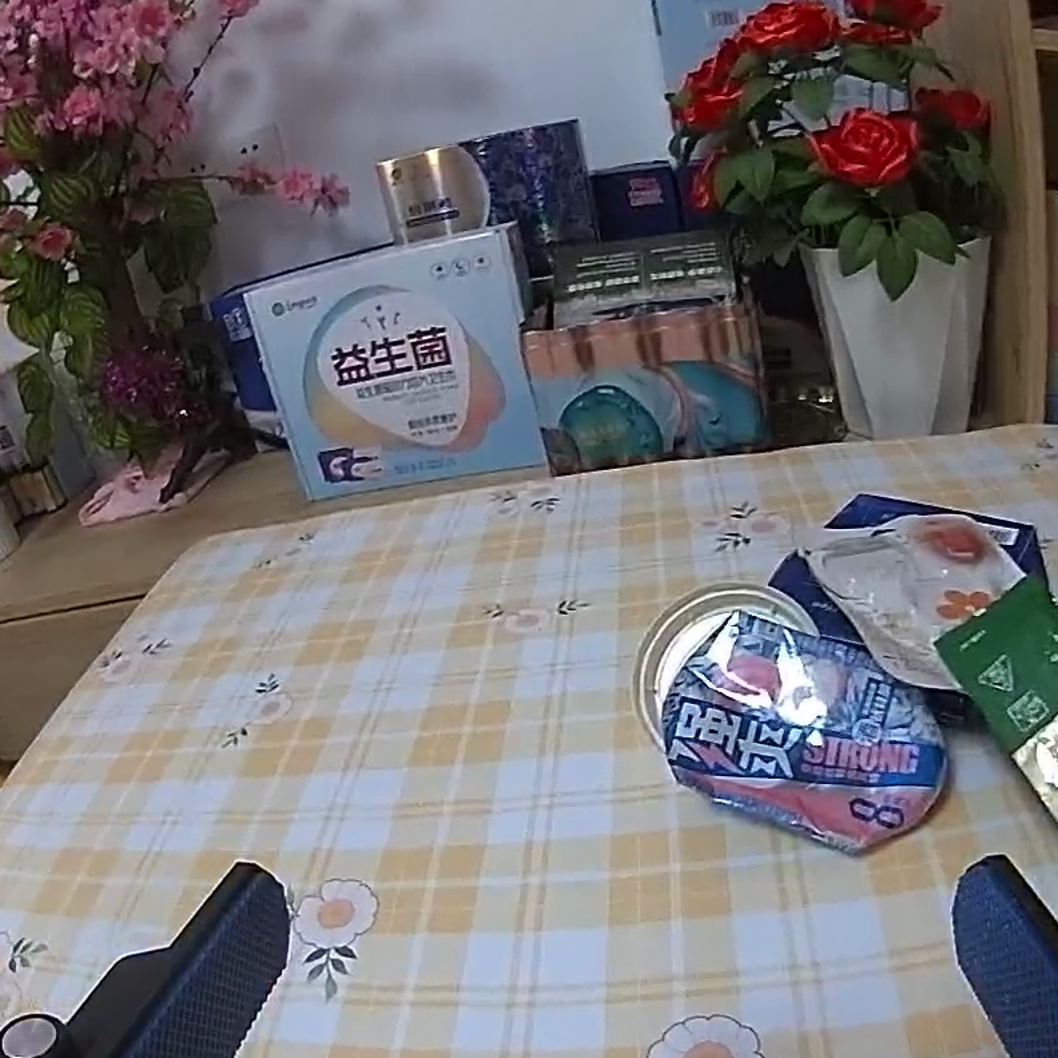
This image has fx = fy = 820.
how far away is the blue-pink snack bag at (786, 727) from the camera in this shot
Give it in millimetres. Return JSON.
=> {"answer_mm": 343}
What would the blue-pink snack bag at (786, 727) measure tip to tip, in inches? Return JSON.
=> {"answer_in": 4.9}
